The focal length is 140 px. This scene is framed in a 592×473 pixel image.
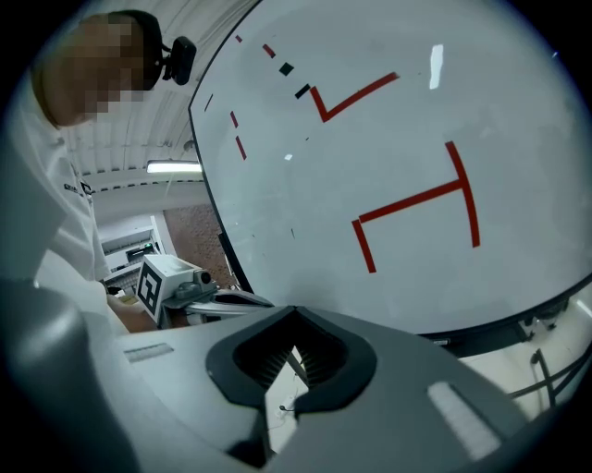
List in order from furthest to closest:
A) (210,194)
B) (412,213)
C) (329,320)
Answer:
(210,194) → (412,213) → (329,320)

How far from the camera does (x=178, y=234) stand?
437.6 centimetres

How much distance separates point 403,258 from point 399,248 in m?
0.016

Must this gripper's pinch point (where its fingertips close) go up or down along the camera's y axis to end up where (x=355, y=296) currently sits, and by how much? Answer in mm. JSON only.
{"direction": "down", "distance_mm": 47}

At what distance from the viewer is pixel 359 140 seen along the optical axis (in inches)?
5.61

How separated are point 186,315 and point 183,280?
47 millimetres

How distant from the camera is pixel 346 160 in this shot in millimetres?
160

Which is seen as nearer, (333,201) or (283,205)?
(333,201)

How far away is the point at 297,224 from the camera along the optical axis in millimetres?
237

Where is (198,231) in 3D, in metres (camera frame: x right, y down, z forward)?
(-3.370, -0.167, 4.177)

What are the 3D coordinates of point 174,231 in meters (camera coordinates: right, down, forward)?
(-4.721, -0.188, 4.341)

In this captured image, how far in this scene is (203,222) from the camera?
403.7cm

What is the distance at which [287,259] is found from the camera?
0.278 m

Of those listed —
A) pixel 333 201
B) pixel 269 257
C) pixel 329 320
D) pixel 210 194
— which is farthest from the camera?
pixel 210 194

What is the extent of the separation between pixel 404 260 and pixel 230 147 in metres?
0.402

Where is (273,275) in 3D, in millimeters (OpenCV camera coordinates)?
(-58, 95, 325)

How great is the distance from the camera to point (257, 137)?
227 millimetres

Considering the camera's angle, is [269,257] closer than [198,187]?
Yes

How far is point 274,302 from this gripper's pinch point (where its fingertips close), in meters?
0.296

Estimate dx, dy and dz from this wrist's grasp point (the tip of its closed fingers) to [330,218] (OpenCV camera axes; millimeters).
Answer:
(55, -79, 92)

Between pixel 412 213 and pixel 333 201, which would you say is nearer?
pixel 412 213

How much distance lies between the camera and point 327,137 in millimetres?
162

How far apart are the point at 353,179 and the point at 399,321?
23.3 centimetres

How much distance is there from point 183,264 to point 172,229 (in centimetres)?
621.2

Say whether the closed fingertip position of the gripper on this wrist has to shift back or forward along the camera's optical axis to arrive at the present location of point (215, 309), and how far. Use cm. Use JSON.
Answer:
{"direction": "forward", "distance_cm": 2.6}

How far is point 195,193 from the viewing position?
299.9 centimetres

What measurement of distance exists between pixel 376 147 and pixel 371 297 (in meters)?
0.211
